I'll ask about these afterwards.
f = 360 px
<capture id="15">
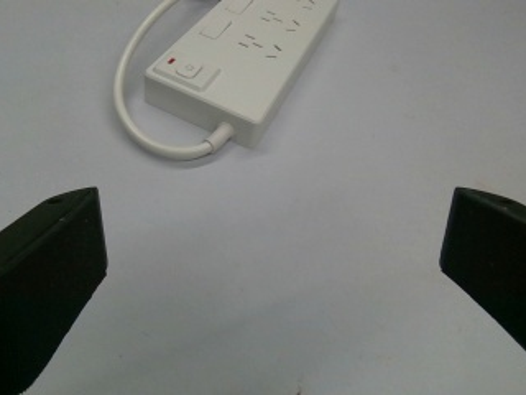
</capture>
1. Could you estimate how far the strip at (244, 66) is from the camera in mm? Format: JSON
{"result_mm": 256}
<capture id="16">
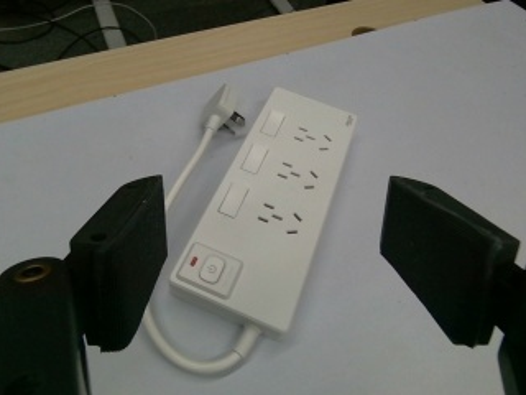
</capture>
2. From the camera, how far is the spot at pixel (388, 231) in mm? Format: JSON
{"result_mm": 102}
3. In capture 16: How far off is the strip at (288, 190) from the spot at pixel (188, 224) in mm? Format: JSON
{"result_mm": 85}
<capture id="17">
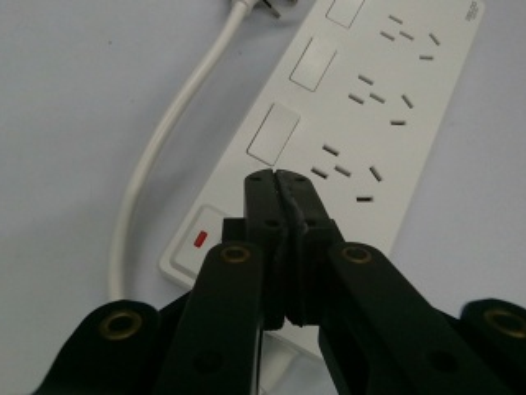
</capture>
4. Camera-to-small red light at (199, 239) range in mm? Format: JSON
{"result_mm": 143}
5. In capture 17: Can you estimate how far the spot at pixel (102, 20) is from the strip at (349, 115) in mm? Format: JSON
{"result_mm": 144}
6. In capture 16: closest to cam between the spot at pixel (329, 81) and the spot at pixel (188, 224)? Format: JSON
{"result": "spot at pixel (188, 224)"}
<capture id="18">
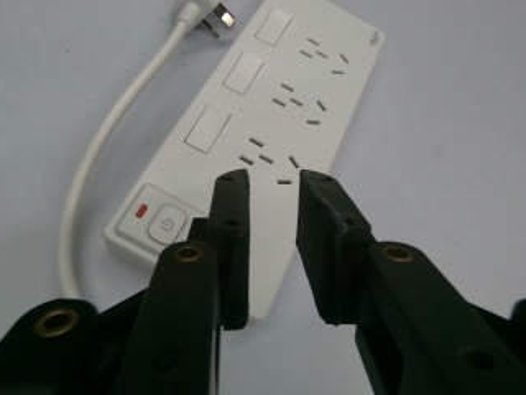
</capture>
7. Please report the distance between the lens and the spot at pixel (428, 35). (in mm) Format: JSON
{"result_mm": 303}
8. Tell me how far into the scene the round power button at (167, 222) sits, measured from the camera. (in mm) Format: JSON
{"result_mm": 166}
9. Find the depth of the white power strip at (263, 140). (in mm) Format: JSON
{"result_mm": 198}
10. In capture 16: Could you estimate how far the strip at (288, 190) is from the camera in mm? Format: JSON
{"result_mm": 286}
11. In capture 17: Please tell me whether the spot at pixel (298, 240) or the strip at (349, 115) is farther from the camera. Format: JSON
{"result": "strip at (349, 115)"}
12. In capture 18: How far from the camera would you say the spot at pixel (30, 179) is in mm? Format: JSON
{"result_mm": 182}
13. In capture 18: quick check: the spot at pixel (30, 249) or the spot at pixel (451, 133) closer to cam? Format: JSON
{"result": "spot at pixel (30, 249)"}
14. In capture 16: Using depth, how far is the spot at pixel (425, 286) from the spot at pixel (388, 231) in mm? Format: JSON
{"result_mm": 18}
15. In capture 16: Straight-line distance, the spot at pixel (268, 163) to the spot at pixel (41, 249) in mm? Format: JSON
{"result_mm": 185}
